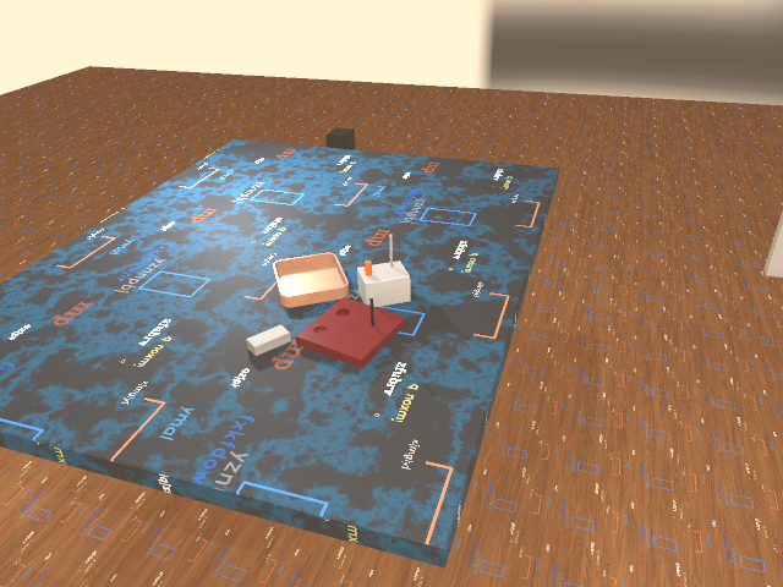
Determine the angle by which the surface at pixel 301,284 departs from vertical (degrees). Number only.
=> 90
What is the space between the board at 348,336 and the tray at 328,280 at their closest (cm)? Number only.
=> 1.6
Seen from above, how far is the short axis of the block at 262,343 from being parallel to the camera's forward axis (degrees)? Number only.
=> 37
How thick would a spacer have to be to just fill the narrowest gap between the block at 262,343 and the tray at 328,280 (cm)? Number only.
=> 6.2
